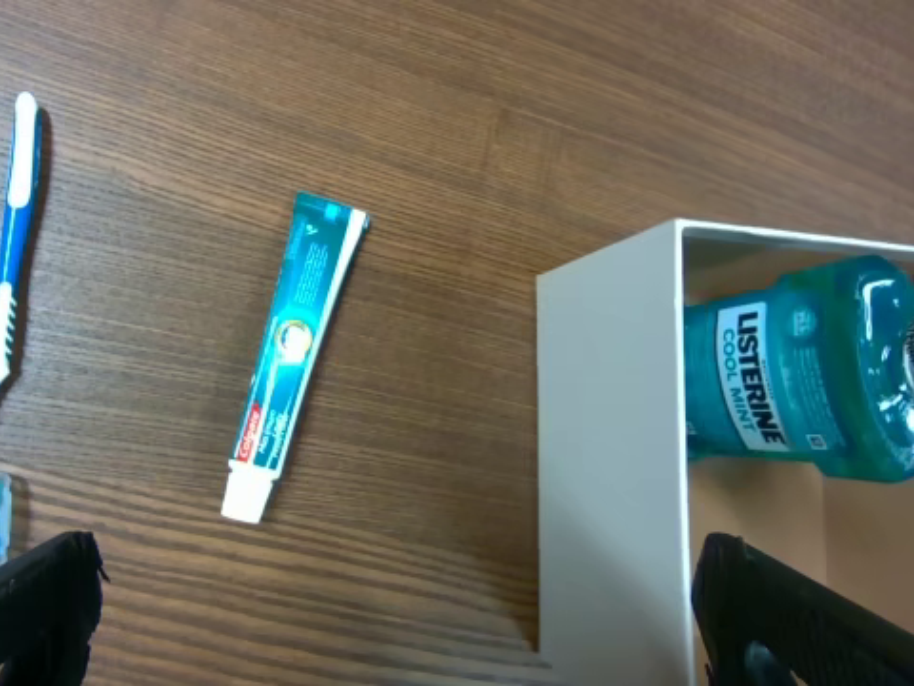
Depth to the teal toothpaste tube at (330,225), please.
~27.6 cm
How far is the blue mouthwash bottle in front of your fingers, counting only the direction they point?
~9.9 cm
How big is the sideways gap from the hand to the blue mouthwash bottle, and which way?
Right 13.8 cm
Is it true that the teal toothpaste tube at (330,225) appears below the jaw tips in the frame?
No
